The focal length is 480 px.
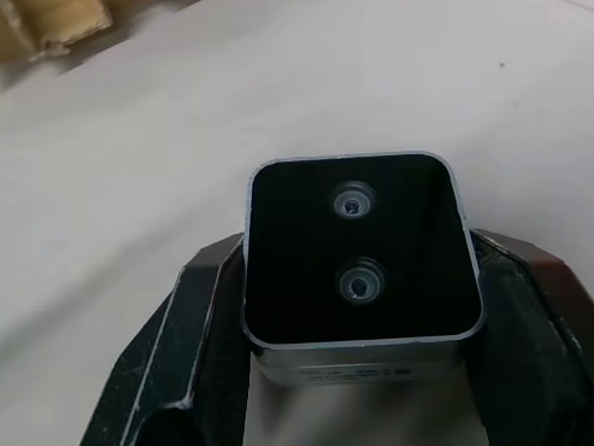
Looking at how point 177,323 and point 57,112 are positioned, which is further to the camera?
point 57,112

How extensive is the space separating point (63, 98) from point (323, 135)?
0.290 ft

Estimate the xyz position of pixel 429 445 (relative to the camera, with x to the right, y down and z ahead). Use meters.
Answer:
(0.023, 0.039, 0.084)

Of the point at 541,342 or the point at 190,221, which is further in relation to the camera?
the point at 190,221

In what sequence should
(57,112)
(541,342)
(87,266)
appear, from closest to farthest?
(541,342) → (87,266) → (57,112)

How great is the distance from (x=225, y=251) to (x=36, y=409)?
52mm

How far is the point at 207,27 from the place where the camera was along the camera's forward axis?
0.177 metres

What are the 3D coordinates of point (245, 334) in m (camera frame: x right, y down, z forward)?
(-0.009, 0.019, 0.080)

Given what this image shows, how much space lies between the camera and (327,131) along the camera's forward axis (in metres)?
0.140

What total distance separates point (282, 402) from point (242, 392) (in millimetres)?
11

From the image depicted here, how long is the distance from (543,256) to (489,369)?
0.066 ft

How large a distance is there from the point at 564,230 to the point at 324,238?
6.1cm

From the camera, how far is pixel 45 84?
16.2 centimetres

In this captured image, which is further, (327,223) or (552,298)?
(327,223)

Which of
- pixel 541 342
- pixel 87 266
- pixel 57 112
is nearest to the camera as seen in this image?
pixel 541 342

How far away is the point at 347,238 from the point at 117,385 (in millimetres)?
47

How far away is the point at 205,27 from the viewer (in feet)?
0.580

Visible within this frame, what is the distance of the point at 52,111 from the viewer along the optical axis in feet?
0.505

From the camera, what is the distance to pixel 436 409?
86 millimetres

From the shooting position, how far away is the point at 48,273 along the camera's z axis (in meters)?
0.117

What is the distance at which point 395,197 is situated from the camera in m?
0.094

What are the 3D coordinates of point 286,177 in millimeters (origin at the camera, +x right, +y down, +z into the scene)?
(-2, -9, 96)

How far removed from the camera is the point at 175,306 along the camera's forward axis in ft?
0.231
